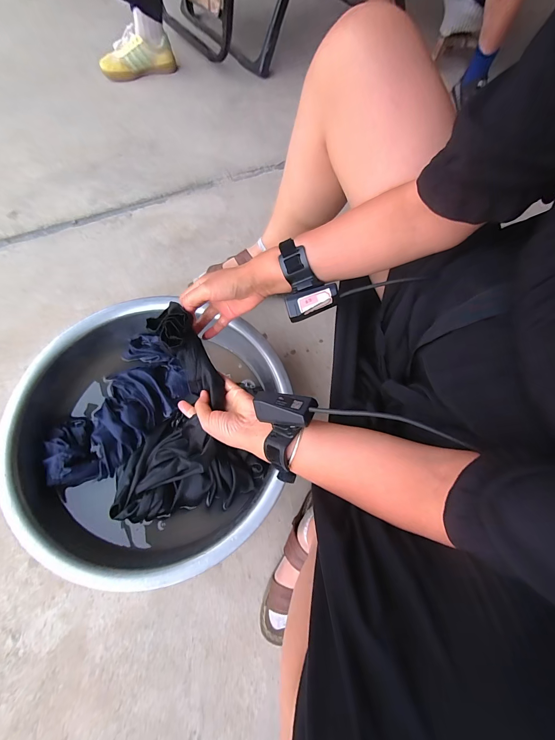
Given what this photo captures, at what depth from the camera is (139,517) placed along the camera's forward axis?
19.84 inches

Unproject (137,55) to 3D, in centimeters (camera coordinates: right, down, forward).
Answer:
(-46.8, -105.3, 104.5)

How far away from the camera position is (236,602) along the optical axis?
0.53m

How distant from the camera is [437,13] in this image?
103.7cm

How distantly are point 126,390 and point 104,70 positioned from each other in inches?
47.33

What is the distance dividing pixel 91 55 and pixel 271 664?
1.83 metres

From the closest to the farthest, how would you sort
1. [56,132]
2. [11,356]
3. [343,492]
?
[343,492]
[11,356]
[56,132]

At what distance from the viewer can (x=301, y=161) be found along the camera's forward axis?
1.509ft

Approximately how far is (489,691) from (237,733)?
484mm

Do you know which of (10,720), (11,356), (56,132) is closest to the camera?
(10,720)

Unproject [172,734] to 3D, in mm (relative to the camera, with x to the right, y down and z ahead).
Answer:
(-158, 547, 470)

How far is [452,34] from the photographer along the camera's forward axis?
1.10 m

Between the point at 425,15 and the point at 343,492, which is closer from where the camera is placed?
the point at 343,492

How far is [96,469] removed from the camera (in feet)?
1.73

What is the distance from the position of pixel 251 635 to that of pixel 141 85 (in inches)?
62.29

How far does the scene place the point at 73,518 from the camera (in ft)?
1.67

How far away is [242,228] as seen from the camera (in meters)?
0.84

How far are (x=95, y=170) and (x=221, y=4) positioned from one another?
0.64 m

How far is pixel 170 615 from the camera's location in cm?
52.2

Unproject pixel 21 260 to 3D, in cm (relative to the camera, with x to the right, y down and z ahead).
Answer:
(-62.3, -26.6, 76.2)

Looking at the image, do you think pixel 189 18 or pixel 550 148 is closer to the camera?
pixel 550 148

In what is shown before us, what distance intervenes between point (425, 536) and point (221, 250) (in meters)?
0.76

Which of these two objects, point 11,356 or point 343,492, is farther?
point 11,356
